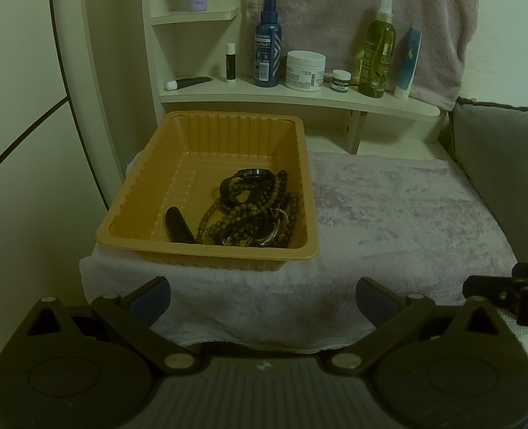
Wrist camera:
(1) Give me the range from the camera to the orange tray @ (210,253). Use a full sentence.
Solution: The distance between the camera and the orange tray @ (210,253) comes out to 0.239 m.
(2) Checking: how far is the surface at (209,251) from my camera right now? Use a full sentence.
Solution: The surface at (209,251) appears at a camera distance of 0.239 m.
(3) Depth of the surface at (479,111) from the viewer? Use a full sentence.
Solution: The distance from the camera to the surface at (479,111) is 0.402 m.
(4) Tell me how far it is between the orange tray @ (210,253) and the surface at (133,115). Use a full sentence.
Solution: From the orange tray @ (210,253) to the surface at (133,115) it is 0.442 m.
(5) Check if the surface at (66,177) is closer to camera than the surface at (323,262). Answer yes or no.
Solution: No.
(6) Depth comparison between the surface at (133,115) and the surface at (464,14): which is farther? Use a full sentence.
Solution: For the surface at (133,115) versus the surface at (464,14), the deeper object is the surface at (133,115).
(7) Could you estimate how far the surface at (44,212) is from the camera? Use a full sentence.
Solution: Seen from the camera, the surface at (44,212) lies at a depth of 0.407 m.
